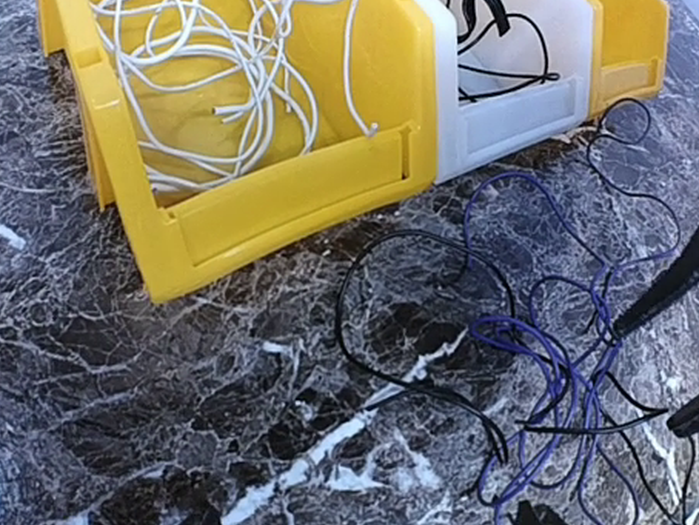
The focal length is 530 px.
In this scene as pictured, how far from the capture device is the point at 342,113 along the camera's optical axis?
0.710 ft

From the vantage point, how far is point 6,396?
0.492 feet

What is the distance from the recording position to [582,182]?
288 millimetres

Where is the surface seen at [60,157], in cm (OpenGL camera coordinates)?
(-11.8, 4.2, -19.1)

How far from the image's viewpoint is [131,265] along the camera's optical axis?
0.605ft

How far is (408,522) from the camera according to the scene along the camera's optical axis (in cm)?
17.7

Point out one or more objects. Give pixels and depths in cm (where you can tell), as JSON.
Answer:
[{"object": "yellow bin", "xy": [294, 203], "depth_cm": 17.4}, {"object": "white bin", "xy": [510, 119], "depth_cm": 22.6}, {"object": "white cable", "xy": [210, 36]}, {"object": "thin black cable", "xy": [342, 319]}, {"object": "purple cable", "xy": [562, 377]}]

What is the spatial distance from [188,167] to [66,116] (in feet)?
0.209

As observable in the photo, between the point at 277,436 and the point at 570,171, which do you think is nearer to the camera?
the point at 277,436

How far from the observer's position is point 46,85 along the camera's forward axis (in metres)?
0.202

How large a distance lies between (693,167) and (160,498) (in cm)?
41.7

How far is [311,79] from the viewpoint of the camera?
22.3 centimetres

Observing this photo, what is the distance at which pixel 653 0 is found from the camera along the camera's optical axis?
291 millimetres

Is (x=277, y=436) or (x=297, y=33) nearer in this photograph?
(x=277, y=436)

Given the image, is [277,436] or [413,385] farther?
[413,385]

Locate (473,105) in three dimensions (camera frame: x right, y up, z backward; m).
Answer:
(0.052, 0.066, -0.213)

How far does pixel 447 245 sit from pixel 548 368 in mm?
73

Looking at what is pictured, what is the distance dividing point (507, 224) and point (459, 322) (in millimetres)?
64
